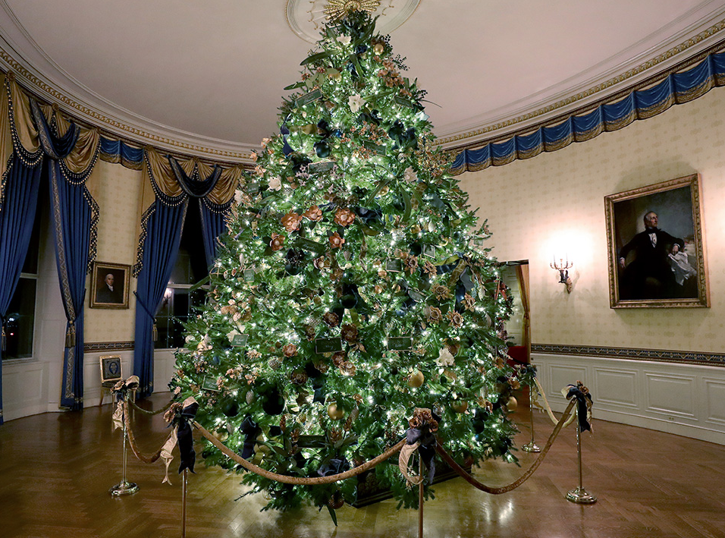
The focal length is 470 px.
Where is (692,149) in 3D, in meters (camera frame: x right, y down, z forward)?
(4.01, -1.45, 5.74)

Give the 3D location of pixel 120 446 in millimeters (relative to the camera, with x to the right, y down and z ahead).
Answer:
(-2612, 1912, 5059)

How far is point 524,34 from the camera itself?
18.7 ft

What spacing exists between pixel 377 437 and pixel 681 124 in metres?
5.48

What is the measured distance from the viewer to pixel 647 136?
623cm

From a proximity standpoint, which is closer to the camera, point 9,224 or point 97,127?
point 9,224

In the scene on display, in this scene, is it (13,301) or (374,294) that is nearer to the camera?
(374,294)

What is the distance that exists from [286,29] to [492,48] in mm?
2588

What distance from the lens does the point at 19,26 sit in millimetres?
5384

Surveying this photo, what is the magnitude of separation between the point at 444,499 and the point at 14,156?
6436 mm

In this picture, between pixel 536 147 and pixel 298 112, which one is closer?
pixel 298 112

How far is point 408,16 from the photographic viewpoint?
17.5ft

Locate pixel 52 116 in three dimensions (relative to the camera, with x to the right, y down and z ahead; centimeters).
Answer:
(-441, -217, 668)

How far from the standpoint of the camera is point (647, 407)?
19.6 feet

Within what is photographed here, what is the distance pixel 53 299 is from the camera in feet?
23.6

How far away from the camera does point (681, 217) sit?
5773 mm

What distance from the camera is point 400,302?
3367 millimetres

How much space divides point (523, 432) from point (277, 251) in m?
4.01

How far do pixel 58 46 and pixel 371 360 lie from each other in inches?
224

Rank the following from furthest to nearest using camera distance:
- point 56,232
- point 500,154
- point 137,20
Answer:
point 500,154, point 56,232, point 137,20

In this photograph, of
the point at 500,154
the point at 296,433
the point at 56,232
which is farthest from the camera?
the point at 500,154

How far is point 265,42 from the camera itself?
584 centimetres

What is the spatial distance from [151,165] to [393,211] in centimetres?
632
